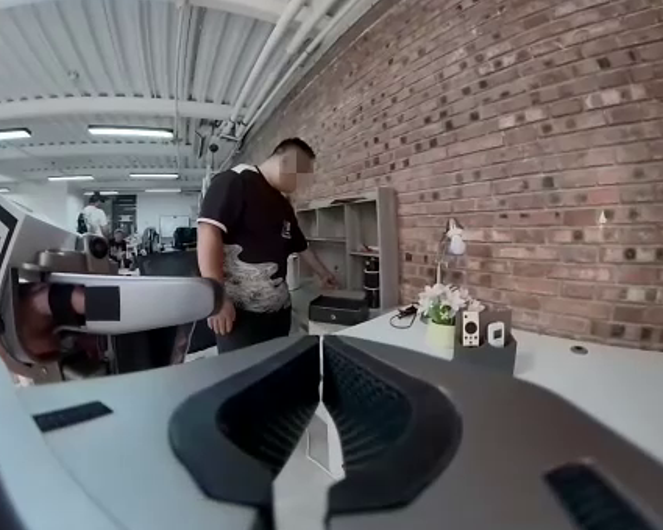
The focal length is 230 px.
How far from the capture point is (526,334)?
2.377 feet

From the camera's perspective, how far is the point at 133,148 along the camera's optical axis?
9.968ft

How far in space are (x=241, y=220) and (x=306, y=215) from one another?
973mm

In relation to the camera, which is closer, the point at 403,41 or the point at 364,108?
the point at 403,41

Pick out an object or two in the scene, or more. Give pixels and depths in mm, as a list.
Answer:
- bystander (251, 245): 836 mm

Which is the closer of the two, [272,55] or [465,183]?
[465,183]

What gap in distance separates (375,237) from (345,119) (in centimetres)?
82.1

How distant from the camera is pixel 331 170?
5.199 feet

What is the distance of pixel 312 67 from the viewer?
1578mm

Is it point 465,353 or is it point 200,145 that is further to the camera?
point 200,145

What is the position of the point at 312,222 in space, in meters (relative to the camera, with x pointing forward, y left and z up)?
(1.676, 0.134, 0.307)

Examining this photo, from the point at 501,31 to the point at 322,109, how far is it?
132.6cm

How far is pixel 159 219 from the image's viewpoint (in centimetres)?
367.8

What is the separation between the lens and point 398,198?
1153 mm

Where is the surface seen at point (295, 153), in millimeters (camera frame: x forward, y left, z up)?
(814, 134, 416)

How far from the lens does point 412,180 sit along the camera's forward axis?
1.060 m

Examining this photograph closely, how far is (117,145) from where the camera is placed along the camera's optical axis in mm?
2909

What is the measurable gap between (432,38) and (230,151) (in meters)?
3.697
